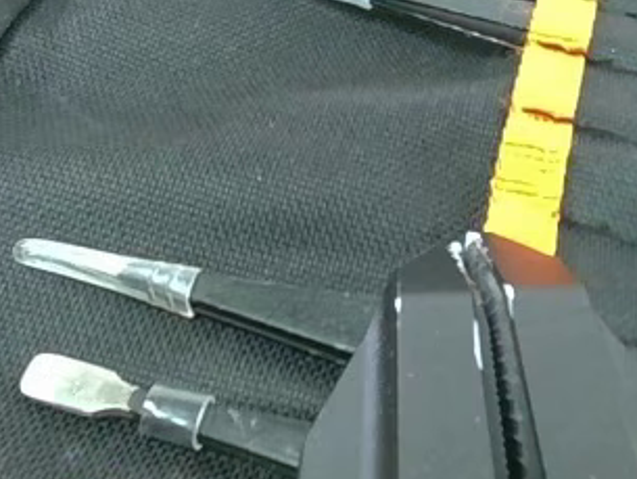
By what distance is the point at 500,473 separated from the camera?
6.0 centimetres

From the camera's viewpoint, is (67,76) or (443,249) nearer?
(443,249)

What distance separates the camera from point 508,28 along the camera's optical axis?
132 millimetres

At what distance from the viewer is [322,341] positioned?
0.338 feet

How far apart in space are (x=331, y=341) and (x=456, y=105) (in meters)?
0.044

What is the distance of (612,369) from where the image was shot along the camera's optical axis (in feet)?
0.227

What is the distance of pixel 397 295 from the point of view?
3.25 inches

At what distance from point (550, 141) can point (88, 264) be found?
0.220 ft

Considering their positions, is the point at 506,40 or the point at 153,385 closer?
the point at 153,385

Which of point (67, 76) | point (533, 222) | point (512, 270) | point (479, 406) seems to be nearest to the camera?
point (479, 406)

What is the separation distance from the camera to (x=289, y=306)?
0.348 ft

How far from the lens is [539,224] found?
0.111 m

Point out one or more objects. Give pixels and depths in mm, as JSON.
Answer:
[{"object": "tool roll", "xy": [15, 111], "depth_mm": 128}]

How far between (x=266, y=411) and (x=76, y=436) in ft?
0.074

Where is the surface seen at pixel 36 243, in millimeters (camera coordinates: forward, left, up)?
(112, 37, -1)

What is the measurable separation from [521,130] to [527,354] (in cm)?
5.8

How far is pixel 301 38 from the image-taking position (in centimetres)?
13.8

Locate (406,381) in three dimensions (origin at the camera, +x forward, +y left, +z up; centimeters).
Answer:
(6.8, -0.7, -1.2)
